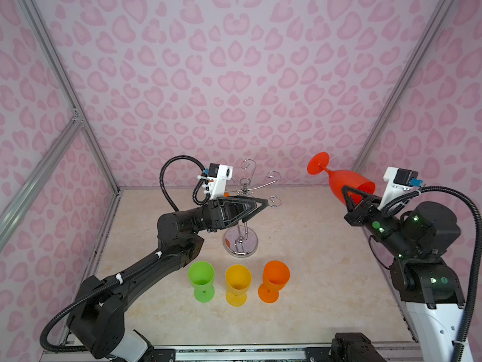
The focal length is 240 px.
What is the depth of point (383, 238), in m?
0.50
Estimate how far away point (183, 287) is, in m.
0.90
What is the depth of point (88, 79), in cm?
86.0
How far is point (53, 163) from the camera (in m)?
0.77
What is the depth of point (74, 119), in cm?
91.0
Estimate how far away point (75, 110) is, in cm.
90.9
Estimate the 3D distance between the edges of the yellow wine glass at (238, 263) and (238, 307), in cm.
19.1
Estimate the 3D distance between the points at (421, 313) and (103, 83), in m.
1.09
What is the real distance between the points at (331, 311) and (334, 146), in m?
0.69
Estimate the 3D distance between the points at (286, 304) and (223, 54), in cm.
89.2
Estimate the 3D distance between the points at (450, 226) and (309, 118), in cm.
71.4
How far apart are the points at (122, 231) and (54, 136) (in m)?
0.44
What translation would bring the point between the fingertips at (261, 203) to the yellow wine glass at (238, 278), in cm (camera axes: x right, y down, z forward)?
-2.4, 24.3, 30.0
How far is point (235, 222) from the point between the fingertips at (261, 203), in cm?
7.1
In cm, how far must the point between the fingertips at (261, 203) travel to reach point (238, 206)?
8.1
